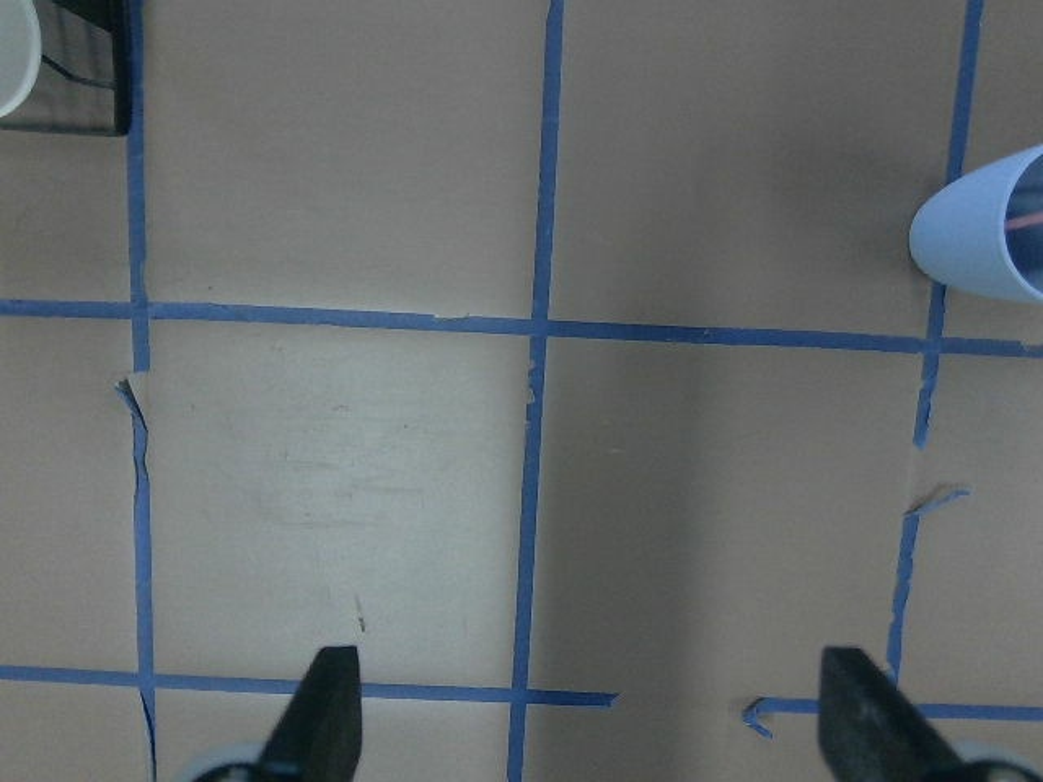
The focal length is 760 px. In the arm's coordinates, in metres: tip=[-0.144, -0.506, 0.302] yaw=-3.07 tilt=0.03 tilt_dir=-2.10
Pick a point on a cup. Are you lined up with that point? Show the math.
Cup: pixel (986, 228)
Spot straight below the gripper: (541, 442)
Error right in the picture ≈ 0.211 m
Error up in the picture ≈ 0.114 m
Picture right, in the arm's axes = (cos(yaw), sin(yaw)) = (cos(-3.07), sin(-3.07)) = (-0.997, -0.072)
Picture up, in the arm's axes = (-sin(yaw), cos(yaw)) = (0.072, -0.997)
Move = error right × picture right + error up × picture up = 0.211 × (-0.997, -0.072) + 0.114 × (0.072, -0.997) = (-0.202, -0.129) m
Target = tip + move = (-0.144, -0.506) + (-0.202, -0.129) = (-0.346, -0.635) m
Length of the move = √((-0.202)² + (-0.129)²) = 0.240 m
Lined up (within 0.02 m)? 0.240 ≥ 0.02, so no
